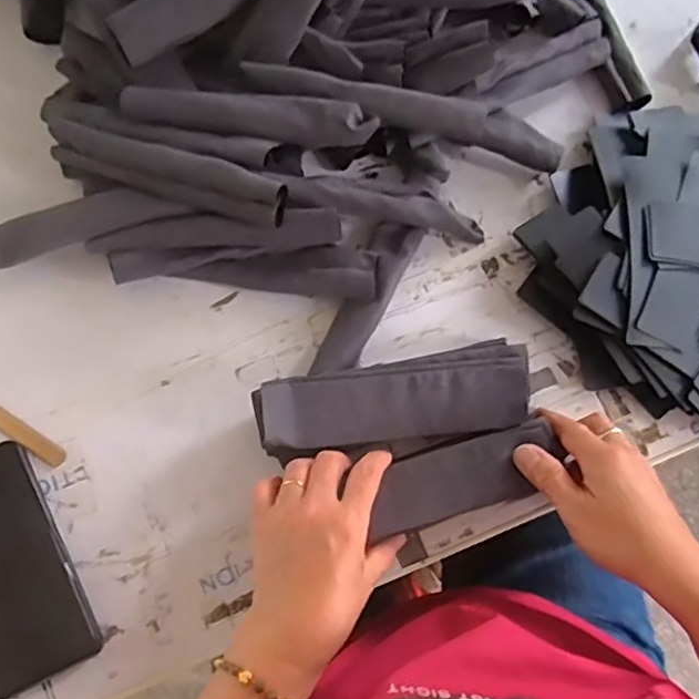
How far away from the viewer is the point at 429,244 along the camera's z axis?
1.805 feet

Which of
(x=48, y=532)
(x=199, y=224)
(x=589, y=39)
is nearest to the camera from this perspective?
(x=48, y=532)

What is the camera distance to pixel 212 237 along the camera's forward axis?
1.632 feet

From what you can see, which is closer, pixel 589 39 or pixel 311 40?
pixel 311 40

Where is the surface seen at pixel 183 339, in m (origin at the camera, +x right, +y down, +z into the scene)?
(-0.127, -0.004, 0.508)

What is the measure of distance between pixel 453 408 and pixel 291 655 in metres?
0.201

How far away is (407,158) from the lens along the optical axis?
55.3 centimetres

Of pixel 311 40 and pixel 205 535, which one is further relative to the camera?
pixel 311 40

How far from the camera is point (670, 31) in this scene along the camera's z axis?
62.7 cm

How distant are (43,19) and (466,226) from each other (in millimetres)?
371

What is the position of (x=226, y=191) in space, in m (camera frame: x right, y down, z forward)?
(-0.085, -0.105, 0.476)

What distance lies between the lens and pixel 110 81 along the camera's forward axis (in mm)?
530

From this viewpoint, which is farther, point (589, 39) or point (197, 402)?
point (589, 39)

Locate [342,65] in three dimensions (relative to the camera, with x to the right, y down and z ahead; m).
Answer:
(-0.005, -0.199, 0.510)

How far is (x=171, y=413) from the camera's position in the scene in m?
0.497

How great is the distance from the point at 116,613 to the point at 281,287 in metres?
0.271

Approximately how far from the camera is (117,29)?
1.630 feet

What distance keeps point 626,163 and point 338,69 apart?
23.0 centimetres

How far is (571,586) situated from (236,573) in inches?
11.04

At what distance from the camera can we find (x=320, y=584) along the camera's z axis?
1.244ft

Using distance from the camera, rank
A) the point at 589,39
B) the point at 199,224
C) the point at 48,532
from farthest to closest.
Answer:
1. the point at 589,39
2. the point at 199,224
3. the point at 48,532

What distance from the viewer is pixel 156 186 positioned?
487mm

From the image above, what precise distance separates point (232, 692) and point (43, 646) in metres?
0.158
